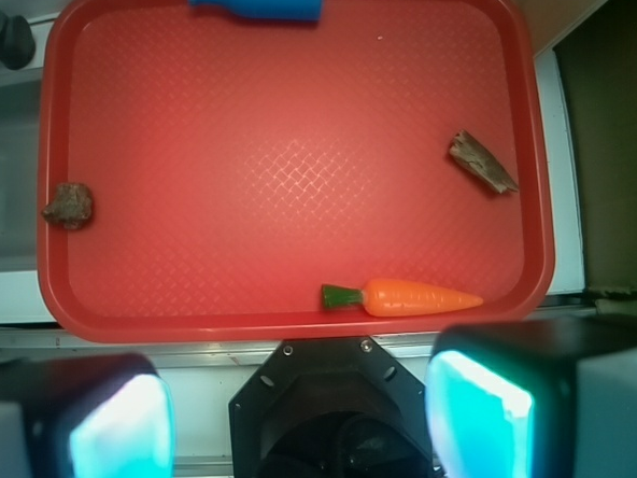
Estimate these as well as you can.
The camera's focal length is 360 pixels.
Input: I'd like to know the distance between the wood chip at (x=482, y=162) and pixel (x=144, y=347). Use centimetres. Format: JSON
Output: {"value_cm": 31.5}
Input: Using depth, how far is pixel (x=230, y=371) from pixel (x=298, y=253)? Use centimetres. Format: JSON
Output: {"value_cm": 11.3}
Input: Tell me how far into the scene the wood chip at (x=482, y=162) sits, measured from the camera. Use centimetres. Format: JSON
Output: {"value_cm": 29.0}
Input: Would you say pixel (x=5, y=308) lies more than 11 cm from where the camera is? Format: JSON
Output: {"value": true}
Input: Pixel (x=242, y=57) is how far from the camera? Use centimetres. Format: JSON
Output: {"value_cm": 29.9}
